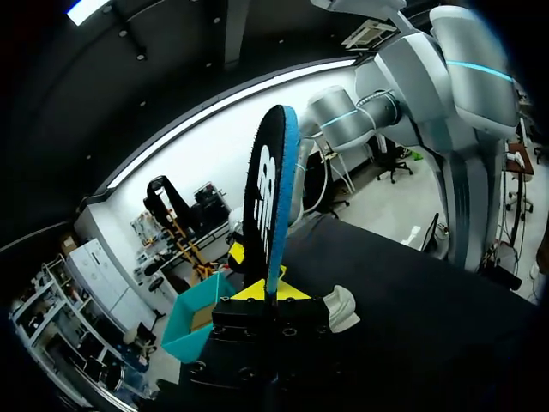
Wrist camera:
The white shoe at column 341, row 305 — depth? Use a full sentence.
The distance from the camera to the white shoe at column 341, row 305 is 0.38 m.
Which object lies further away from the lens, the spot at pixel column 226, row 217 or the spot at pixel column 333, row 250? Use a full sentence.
Of the spot at pixel column 226, row 217 and the spot at pixel column 333, row 250, the one sitting further away is the spot at pixel column 226, row 217.
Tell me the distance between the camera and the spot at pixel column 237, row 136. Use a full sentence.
Measured from the camera, the spot at pixel column 237, row 136 is 3.05 m away.
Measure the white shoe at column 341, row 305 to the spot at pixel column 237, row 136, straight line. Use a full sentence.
Measured point to point, the white shoe at column 341, row 305 and the spot at pixel column 237, row 136 are 3.21 m apart.
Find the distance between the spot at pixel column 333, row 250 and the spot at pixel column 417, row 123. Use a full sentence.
From the spot at pixel column 333, row 250 to the spot at pixel column 417, row 123 it is 0.60 m.
